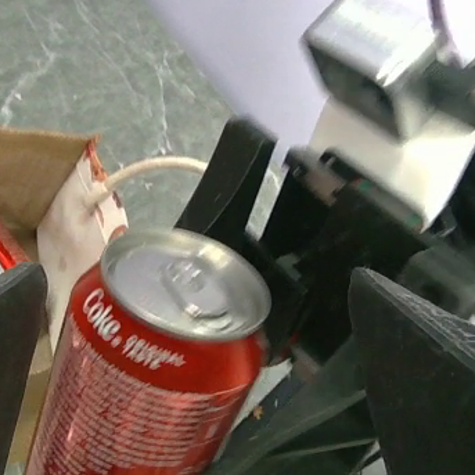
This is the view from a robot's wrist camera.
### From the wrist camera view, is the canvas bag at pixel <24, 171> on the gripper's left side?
Yes

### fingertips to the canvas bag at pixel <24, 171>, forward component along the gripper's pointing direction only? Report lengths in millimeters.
238 mm

